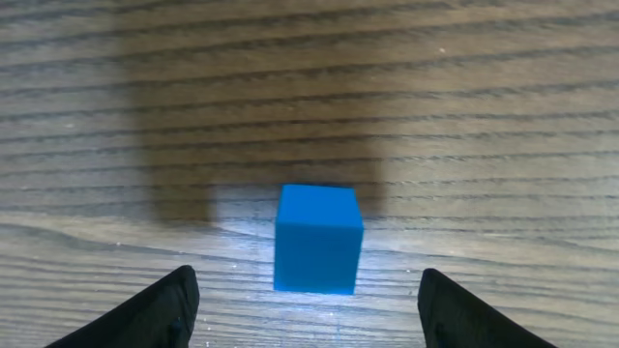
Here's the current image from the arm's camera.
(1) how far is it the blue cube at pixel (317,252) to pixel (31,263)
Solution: 12.0 centimetres.
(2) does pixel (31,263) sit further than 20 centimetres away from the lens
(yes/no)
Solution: No.
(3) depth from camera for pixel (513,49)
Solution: 10.0 centimetres.
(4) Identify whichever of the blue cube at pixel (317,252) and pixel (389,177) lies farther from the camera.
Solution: Pixel (389,177).
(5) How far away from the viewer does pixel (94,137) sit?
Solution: 11.0 centimetres.
